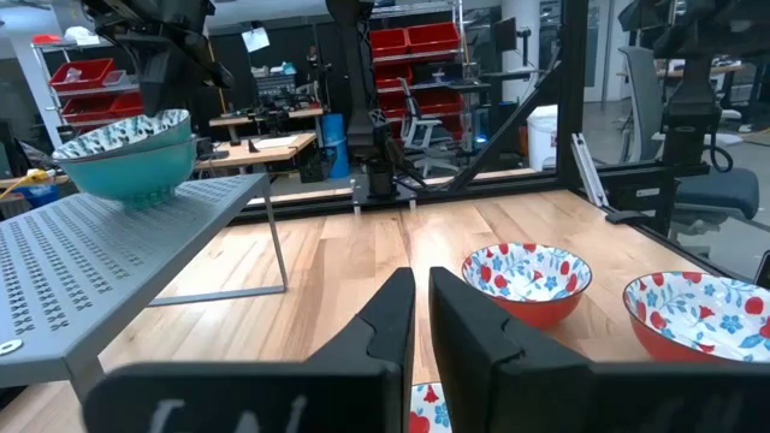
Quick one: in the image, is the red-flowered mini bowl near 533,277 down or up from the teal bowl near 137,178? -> Down.
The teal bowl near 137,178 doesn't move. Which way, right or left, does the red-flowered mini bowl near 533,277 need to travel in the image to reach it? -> Left.
